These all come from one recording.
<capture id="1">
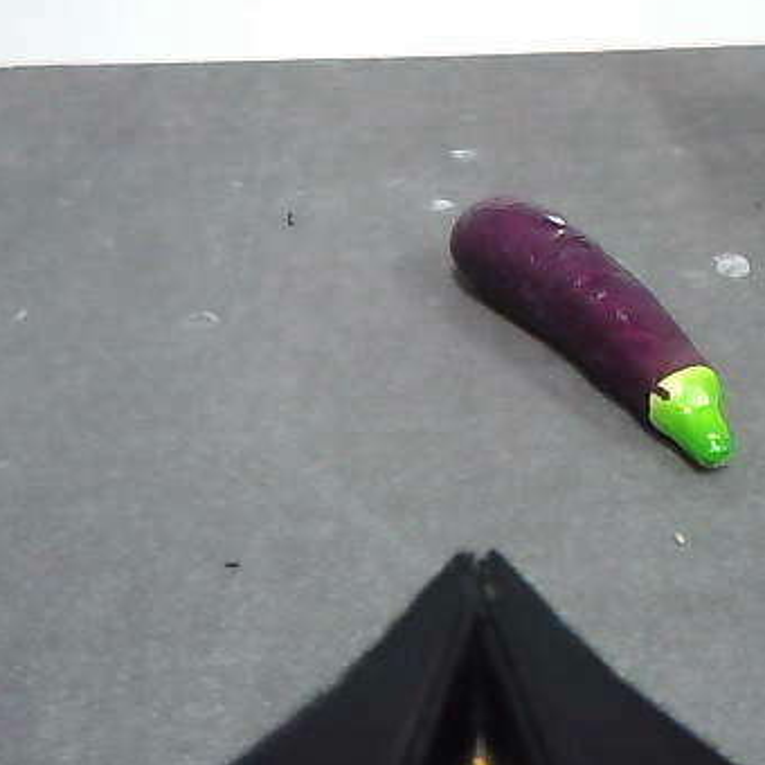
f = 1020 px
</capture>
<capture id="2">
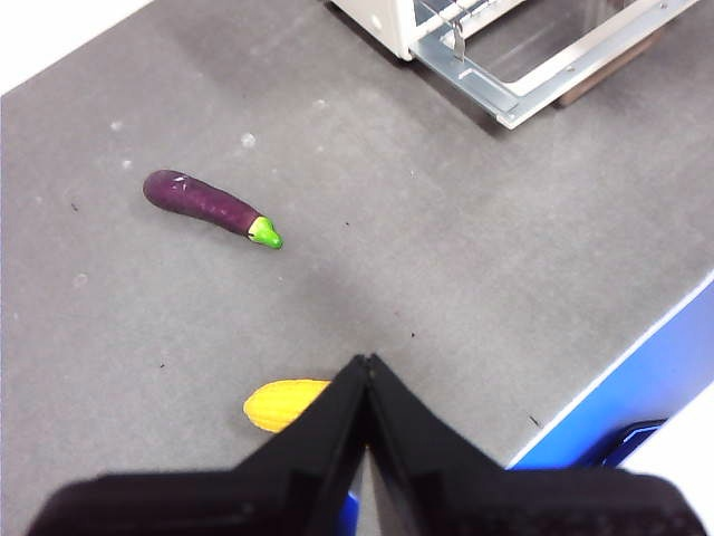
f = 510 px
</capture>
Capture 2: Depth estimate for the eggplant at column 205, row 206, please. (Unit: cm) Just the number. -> 50.2
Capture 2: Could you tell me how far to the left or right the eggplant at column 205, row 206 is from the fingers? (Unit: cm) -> 15.9 left
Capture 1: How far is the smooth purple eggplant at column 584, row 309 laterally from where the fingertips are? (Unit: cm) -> 3.8 right
